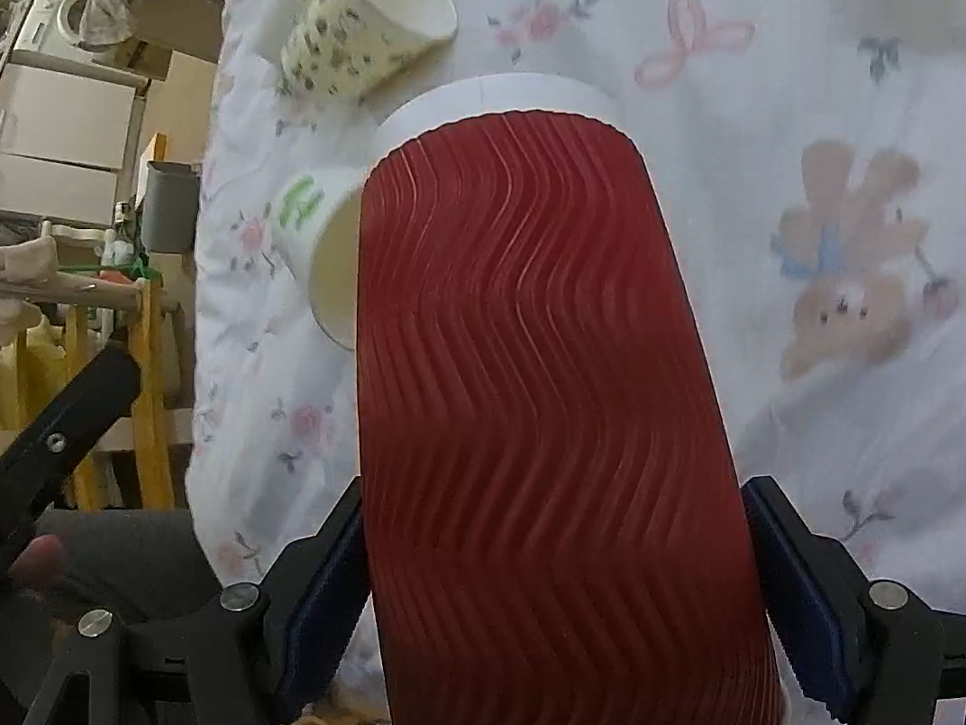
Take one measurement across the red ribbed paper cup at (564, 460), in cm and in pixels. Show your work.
Real size ≈ 6.2 cm
Edges: (360, 487), (727, 439)
Size in the image = √((727 − 360)² + (487 − 439)²) = 370 px
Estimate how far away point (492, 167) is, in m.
0.089
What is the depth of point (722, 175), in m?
0.179
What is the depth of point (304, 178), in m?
0.214
